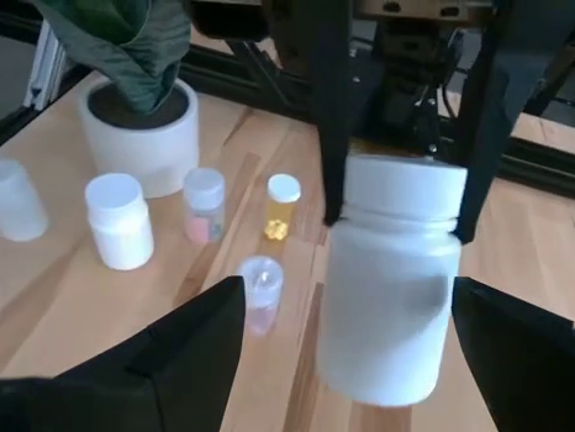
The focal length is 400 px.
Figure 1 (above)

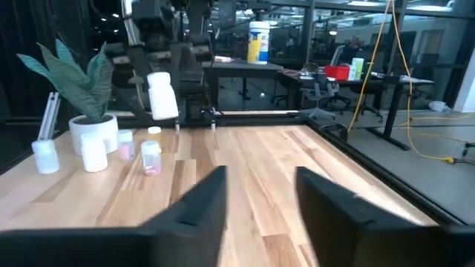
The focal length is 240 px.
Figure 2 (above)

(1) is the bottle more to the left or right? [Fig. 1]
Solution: right
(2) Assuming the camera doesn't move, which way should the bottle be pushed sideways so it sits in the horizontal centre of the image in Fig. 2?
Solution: right
